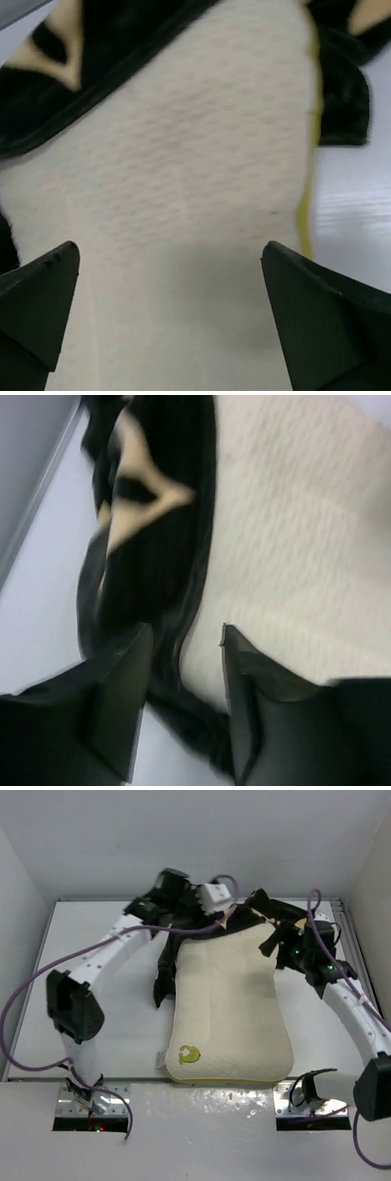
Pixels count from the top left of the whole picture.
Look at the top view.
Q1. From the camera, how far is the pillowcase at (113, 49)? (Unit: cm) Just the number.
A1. 25.2

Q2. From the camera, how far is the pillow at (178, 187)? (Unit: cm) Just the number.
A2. 28.2

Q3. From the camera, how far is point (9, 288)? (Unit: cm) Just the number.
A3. 8.5

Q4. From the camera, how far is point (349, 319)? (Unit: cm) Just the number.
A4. 7.8

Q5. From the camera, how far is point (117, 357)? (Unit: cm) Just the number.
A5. 30.5

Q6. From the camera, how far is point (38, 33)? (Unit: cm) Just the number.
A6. 26.1

